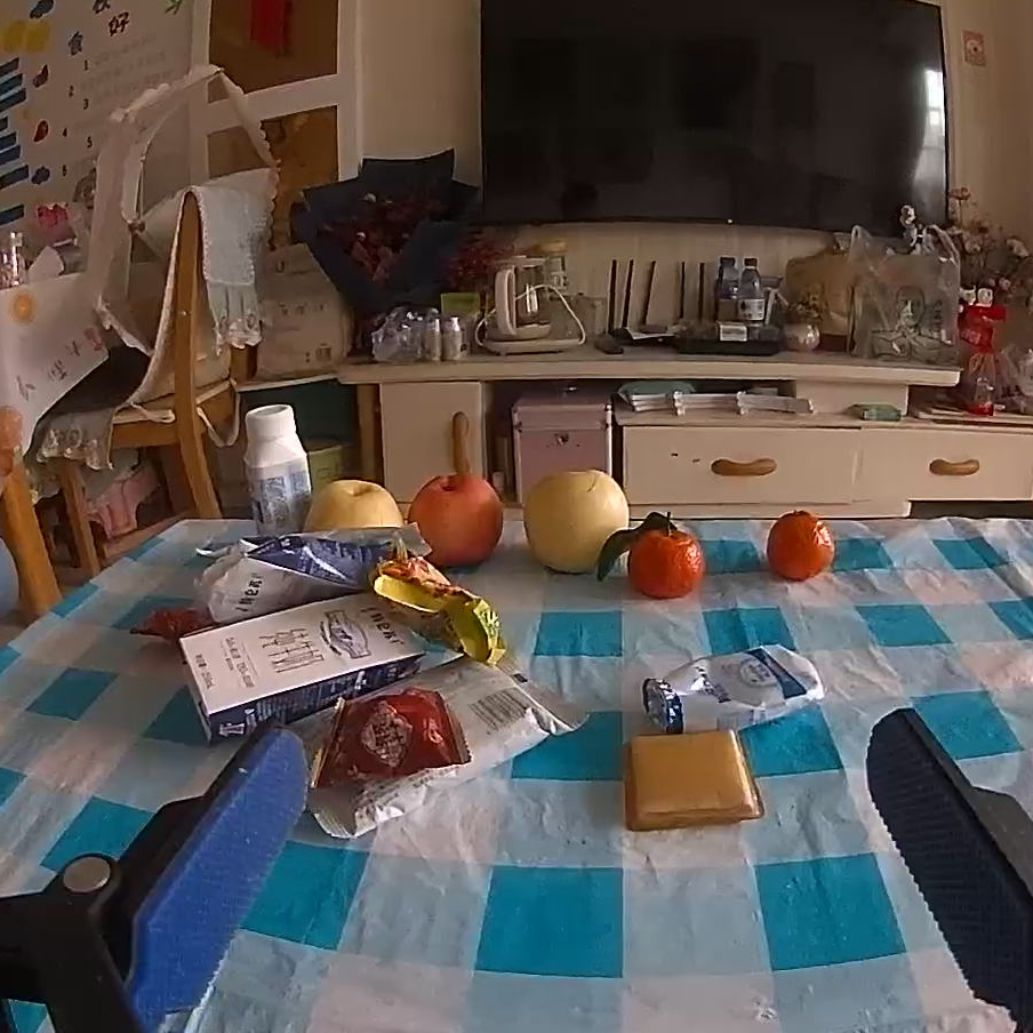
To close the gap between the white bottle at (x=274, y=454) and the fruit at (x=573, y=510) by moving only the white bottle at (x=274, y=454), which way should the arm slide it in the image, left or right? right
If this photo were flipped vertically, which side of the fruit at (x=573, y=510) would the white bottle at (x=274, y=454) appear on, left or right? left
